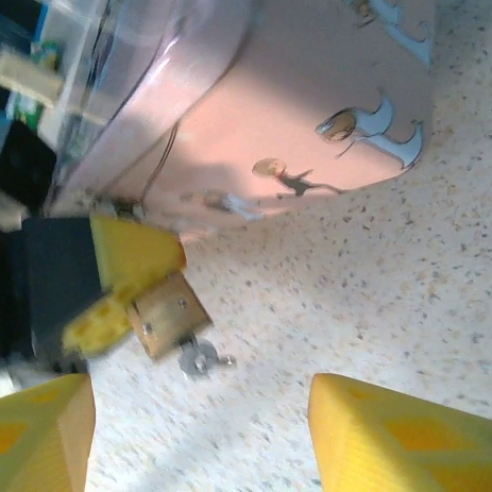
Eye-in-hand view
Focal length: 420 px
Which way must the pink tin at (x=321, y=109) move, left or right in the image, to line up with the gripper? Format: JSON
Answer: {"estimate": "left"}
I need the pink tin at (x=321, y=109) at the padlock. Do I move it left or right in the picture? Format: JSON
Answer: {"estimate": "left"}
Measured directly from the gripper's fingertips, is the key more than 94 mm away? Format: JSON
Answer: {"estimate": false}
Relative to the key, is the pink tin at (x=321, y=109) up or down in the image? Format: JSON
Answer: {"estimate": "up"}
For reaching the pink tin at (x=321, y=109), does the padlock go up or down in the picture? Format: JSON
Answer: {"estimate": "up"}
